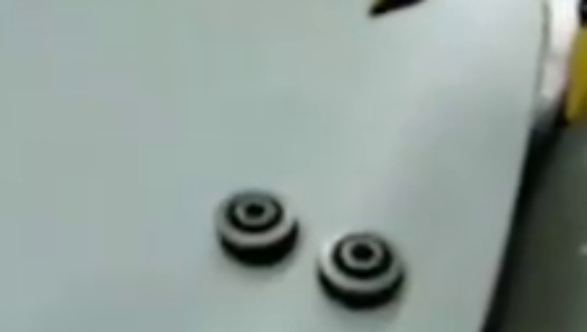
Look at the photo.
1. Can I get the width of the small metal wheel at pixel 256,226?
4.2 cm
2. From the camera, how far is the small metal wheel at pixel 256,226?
28.5 cm
